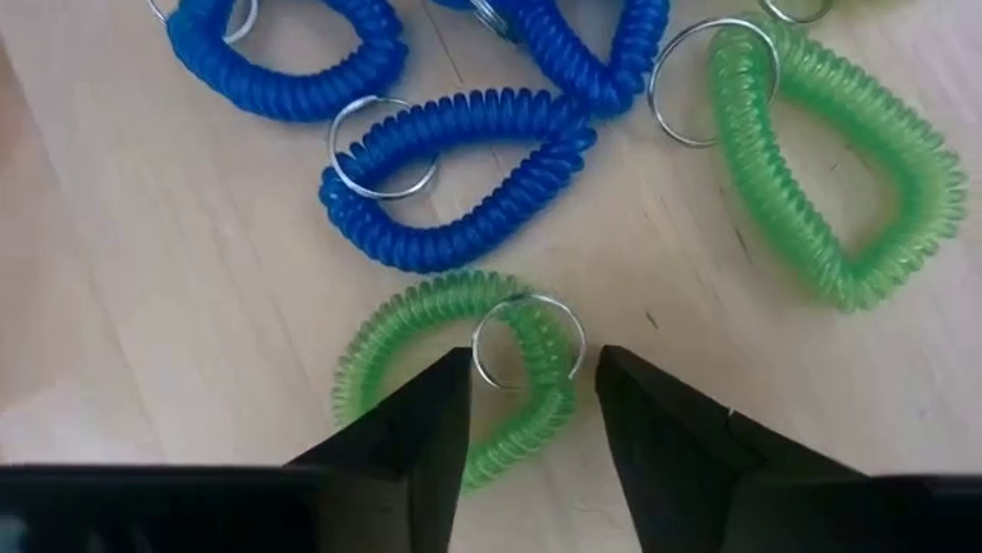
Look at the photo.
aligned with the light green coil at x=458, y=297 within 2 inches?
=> yes
